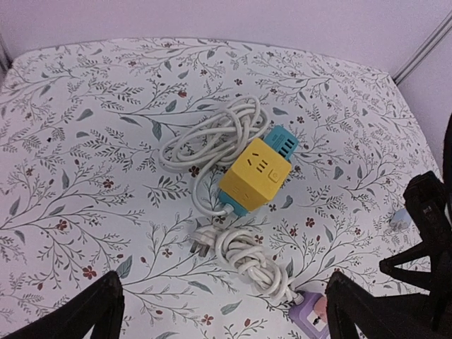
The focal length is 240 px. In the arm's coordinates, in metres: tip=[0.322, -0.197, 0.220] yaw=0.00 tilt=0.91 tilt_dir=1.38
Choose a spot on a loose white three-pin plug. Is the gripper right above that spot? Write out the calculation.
Loose white three-pin plug: pixel (202, 241)
Going straight down, the gripper lands at: (185, 280)
Error right in the picture ≈ 0.019 m
Error up in the picture ≈ 0.049 m
Picture right, in the arm's axes = (cos(yaw), sin(yaw)) = (cos(0.00), sin(0.00)) = (1.000, 0.000)
Picture up, in the arm's axes = (-sin(yaw), cos(yaw)) = (0.000, 1.000)
Move = error right * picture right + error up * picture up = 0.019 * (1.000, 0.000) + 0.049 * (0.000, 1.000) = (0.019, 0.049) m
New position = tip + move = (0.322, -0.197) + (0.019, 0.049) = (0.341, -0.148) m
Length of the move = sqrt(0.019^2 + 0.049^2) = 0.053 m
Lined up (within 0.02 m)? 0.053 >= 0.02, so no
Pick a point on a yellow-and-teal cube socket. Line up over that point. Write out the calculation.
Yellow-and-teal cube socket: pixel (255, 169)
Going straight down, the gripper lands at: (185, 280)
Error right in the picture ≈ 0.067 m
Error up in the picture ≈ 0.122 m
Picture right, in the arm's axes = (cos(yaw), sin(yaw)) = (cos(0.00), sin(0.00)) = (1.000, 0.000)
Picture up, in the arm's axes = (-sin(yaw), cos(yaw)) = (0.000, 1.000)
Move = error right * picture right + error up * picture up = 0.067 * (1.000, 0.000) + 0.122 * (0.000, 1.000) = (0.067, 0.122) m
New position = tip + move = (0.322, -0.197) + (0.067, 0.122) = (0.389, -0.075) m
Length of the move = sqrt(0.067^2 + 0.122^2) = 0.139 m
Lined up before the move (within 0.02 m)? 0.139 >= 0.02, so no
